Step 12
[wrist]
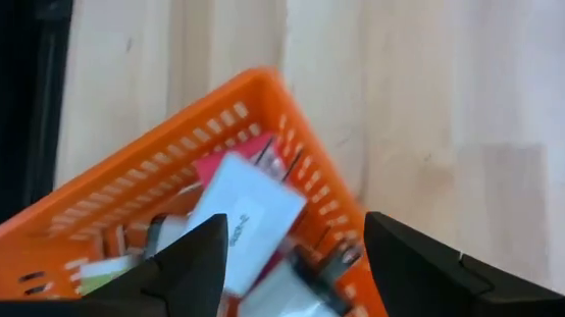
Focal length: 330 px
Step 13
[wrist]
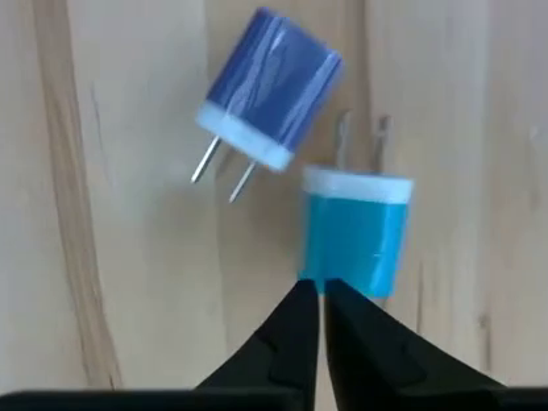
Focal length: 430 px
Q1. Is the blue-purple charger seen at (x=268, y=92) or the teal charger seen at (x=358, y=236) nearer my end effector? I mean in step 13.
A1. the teal charger

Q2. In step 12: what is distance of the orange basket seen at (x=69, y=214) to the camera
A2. approx. 15.7 cm

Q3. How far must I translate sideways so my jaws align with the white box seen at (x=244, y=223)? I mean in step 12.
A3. 2.2 cm to the left

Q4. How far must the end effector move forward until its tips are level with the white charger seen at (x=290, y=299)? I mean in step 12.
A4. approx. 0.5 cm

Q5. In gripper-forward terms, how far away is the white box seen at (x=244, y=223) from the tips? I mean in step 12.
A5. approx. 2.4 cm

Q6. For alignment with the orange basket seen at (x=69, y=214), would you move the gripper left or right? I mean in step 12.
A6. left

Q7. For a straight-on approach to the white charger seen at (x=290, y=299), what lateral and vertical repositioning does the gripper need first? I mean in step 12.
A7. 0.4 cm to the left, 3.3 cm down

